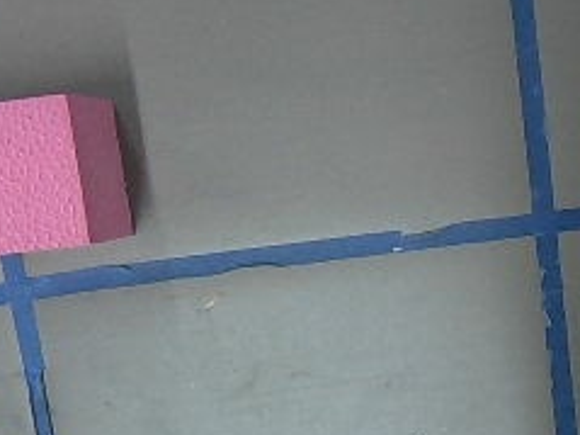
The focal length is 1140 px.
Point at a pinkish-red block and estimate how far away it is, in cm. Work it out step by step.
Location: (25, 173)
Edge pixels: (16, 99), (36, 249)
Span in pixels = √((36 − 16)² + (249 − 99)²) = 151 px
True span ≈ 5.8 cm
Depth = focal length × true span ÷ span in pixels = 1140 × 5.8 ÷ 151 = 43.8 cm
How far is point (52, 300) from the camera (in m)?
0.52
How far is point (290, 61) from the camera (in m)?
0.49
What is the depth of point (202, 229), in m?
0.51
